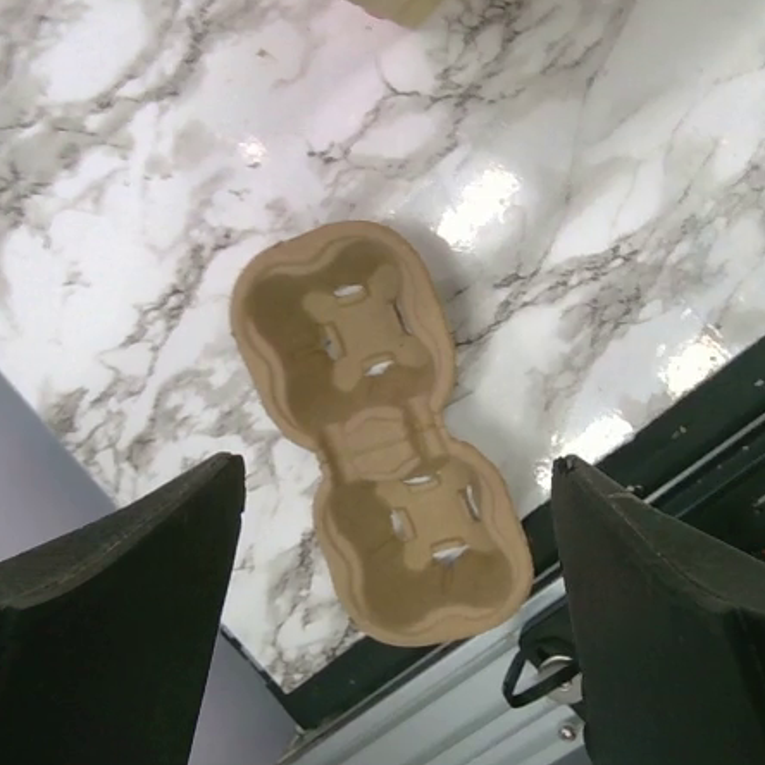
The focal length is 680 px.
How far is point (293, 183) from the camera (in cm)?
35.9
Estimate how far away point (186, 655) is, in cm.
12.3
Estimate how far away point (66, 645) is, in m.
0.082
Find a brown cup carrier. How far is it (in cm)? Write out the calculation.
Location: (378, 429)
Edges: (302, 234), (464, 639)
Size in the image = sqrt((464 - 302)**2 + (639 - 234)**2) = 436 px
True size ~ 21.6 cm
Depth = focal length * true size / size in the image = 680 * 21.6 / 436 = 33.7 cm
